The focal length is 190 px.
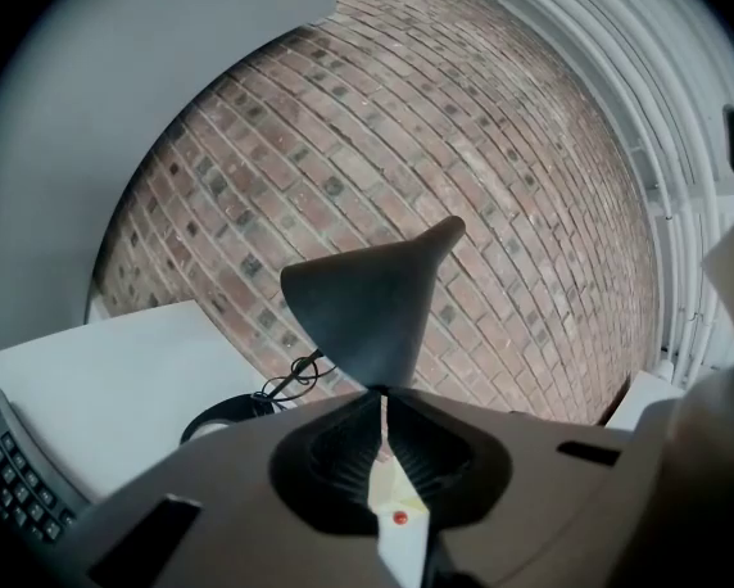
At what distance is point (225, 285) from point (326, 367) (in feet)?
0.93

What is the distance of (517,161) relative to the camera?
358 millimetres

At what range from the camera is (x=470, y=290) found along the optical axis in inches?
15.73

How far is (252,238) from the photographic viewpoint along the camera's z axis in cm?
36.1

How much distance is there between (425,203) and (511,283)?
284 millimetres

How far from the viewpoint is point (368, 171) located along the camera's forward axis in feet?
1.16

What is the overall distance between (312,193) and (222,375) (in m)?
0.46

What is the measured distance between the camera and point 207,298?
370 millimetres

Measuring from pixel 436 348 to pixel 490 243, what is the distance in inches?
10.76

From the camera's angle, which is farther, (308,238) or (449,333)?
(449,333)

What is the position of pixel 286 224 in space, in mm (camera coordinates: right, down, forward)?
(-160, -139, 362)

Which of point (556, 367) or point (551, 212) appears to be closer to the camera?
point (551, 212)

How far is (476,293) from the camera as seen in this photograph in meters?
0.40

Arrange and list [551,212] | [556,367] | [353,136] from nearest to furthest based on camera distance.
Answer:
[353,136] < [551,212] < [556,367]

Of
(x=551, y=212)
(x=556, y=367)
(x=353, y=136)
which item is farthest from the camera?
(x=556, y=367)

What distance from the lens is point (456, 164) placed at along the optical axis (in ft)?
1.18

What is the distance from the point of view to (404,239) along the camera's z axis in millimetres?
379

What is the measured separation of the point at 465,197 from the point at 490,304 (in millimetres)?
256

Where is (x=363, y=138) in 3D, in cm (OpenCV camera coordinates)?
(-1.1, -32.6, 34.3)

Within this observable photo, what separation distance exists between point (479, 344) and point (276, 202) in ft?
1.82

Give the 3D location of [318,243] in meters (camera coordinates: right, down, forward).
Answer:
(-0.095, -0.100, 0.371)

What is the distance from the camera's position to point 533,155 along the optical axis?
1.165ft
